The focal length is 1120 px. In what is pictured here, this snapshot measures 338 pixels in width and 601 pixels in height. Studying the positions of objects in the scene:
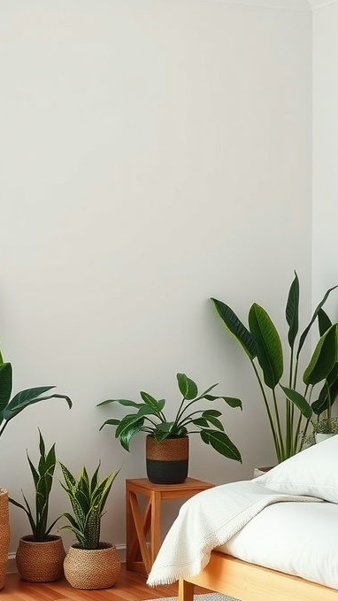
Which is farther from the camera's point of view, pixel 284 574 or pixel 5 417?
pixel 5 417

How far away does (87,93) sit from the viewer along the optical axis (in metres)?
5.11

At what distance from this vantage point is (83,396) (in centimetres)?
508

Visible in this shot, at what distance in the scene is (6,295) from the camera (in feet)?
16.2

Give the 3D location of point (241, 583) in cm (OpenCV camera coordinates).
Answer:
(25, 97, 379)

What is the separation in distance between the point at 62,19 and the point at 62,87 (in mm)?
304

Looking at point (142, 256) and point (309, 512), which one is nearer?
point (309, 512)

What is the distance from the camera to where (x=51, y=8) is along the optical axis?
5.03 m

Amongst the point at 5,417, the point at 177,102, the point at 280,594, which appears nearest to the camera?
the point at 280,594

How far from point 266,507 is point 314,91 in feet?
8.53

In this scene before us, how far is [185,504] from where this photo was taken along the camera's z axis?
160 inches

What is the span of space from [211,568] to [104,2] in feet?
8.70

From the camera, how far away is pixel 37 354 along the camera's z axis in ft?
16.3

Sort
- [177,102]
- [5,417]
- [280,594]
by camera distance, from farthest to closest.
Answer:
[177,102], [5,417], [280,594]

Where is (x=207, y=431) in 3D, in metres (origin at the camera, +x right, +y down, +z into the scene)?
(0.17, 0.59, 5.02)

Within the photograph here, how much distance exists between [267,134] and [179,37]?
2.15 feet

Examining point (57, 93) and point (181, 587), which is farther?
point (57, 93)

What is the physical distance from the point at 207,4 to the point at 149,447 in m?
2.13

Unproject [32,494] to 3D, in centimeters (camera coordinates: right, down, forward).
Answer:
(-61, 87, 498)

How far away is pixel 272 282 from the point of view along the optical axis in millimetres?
5601

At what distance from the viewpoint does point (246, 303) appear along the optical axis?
5526 mm

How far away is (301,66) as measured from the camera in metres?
5.67

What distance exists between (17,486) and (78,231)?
118cm
